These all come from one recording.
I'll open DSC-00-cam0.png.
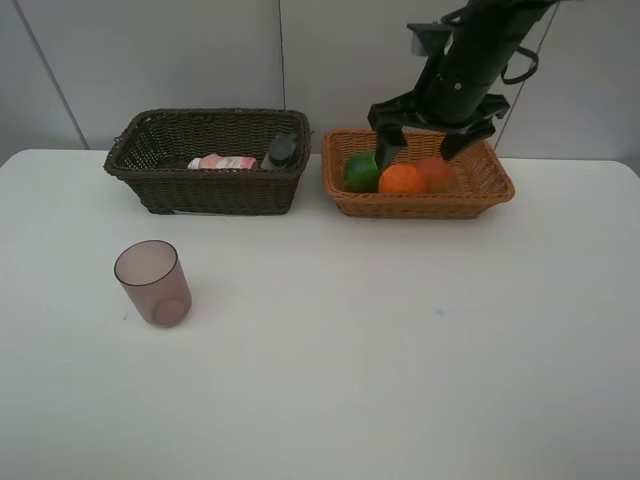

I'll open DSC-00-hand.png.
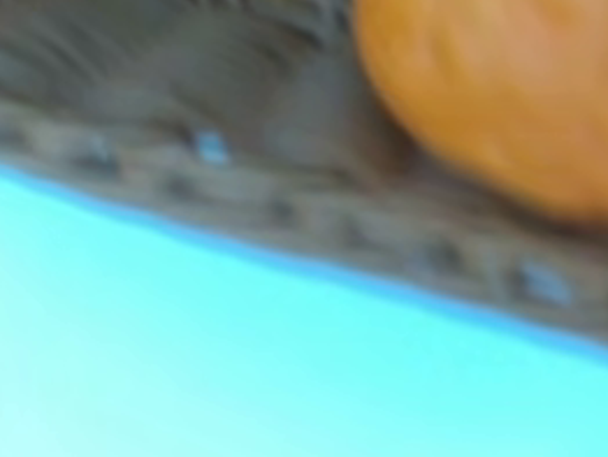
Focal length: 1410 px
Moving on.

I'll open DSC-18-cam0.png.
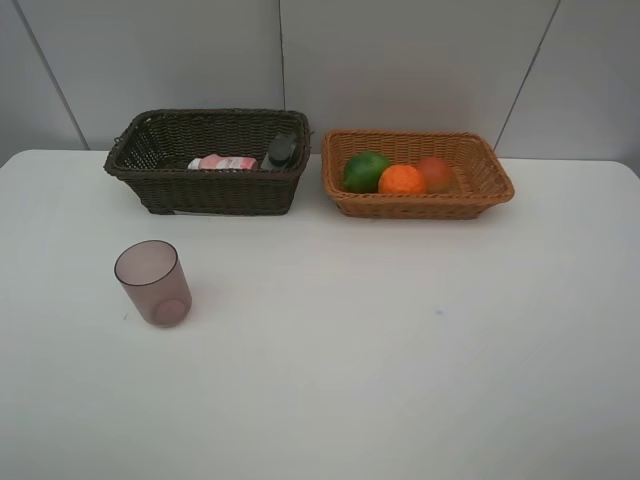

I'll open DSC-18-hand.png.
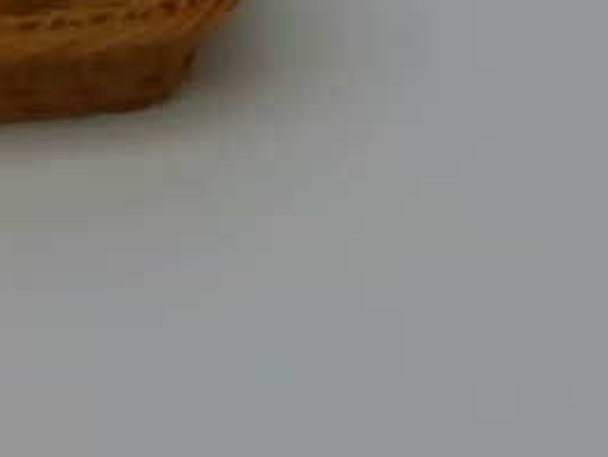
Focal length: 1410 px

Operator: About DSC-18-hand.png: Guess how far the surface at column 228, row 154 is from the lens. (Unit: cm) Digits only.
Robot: 52.3
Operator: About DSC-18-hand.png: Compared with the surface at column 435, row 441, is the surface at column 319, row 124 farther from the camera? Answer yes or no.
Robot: Yes
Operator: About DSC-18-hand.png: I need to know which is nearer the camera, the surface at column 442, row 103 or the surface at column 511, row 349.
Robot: surface at column 511, row 349
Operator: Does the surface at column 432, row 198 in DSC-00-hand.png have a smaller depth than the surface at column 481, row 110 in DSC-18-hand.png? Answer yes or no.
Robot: Yes
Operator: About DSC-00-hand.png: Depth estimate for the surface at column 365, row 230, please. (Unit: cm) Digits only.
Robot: 20.4
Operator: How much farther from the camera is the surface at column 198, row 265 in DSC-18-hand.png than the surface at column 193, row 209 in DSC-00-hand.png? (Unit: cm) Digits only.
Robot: 28.4
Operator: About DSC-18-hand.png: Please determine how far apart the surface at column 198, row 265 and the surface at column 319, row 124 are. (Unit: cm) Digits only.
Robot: 7.9
